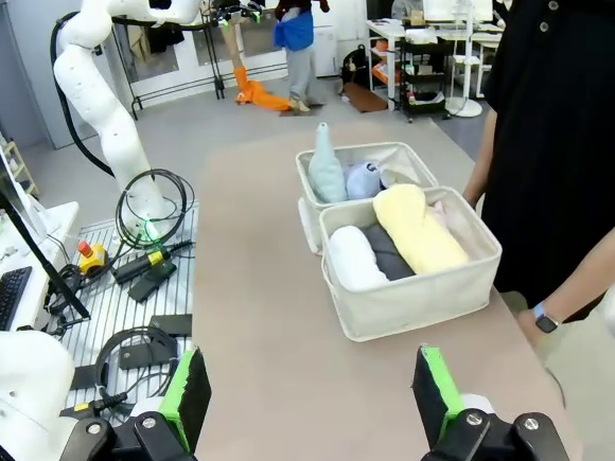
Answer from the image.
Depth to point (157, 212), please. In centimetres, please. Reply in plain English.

The z-distance from the camera to point (157, 212) is 112.3 centimetres.

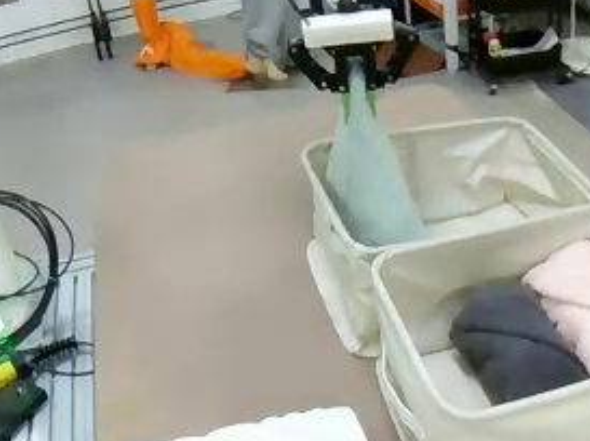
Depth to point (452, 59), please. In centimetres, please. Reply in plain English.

The z-distance from the camera to point (452, 59) is 352.5 centimetres.

